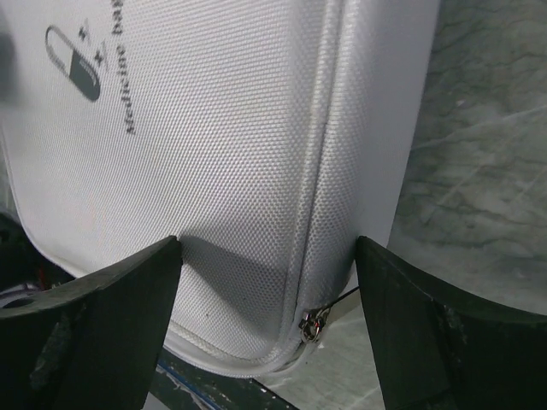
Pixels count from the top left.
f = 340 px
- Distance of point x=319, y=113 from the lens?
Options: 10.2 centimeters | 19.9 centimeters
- 10.2 centimeters
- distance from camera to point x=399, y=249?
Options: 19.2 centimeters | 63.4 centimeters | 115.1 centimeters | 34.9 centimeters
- 19.2 centimeters
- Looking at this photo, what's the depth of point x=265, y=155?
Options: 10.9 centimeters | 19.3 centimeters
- 10.9 centimeters
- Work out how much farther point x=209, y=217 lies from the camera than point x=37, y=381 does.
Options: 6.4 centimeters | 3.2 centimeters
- 6.4 centimeters
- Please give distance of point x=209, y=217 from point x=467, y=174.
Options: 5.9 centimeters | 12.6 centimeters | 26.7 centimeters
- 12.6 centimeters
